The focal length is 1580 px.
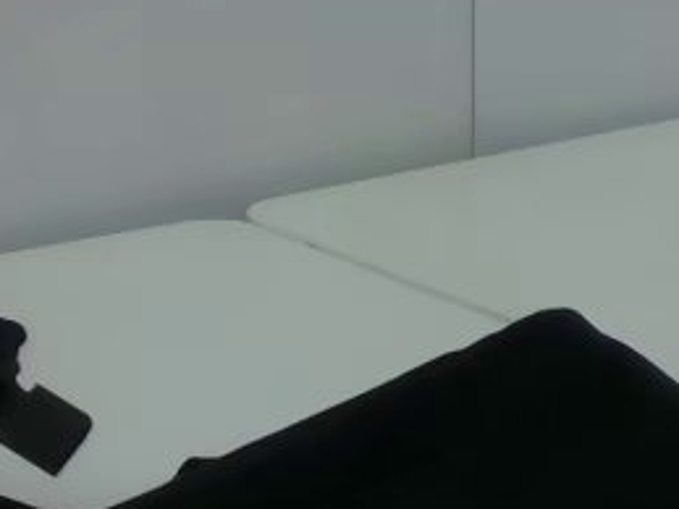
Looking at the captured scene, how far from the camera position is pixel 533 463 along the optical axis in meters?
0.512

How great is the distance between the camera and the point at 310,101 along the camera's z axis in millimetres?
895

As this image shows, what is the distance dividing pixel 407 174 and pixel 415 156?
2.1cm

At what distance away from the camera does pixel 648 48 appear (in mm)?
1026

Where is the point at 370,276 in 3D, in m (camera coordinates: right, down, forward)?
(0.015, 0.010, 0.742)

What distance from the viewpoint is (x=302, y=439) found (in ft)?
1.714

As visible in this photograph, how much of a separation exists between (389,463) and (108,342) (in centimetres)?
19.0

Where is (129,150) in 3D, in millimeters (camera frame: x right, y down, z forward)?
(-111, -55, 838)

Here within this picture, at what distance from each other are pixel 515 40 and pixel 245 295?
12.71 inches

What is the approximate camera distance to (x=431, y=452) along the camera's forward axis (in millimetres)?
517

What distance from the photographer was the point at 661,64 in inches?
40.80

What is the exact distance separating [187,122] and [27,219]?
102 mm

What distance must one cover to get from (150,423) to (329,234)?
0.831 feet

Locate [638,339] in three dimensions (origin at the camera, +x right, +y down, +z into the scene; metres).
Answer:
(0.120, 0.034, 0.640)

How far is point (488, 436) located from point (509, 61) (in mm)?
480

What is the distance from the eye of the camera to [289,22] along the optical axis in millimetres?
873

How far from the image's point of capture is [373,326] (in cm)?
67.1

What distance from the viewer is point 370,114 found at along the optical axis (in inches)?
36.26
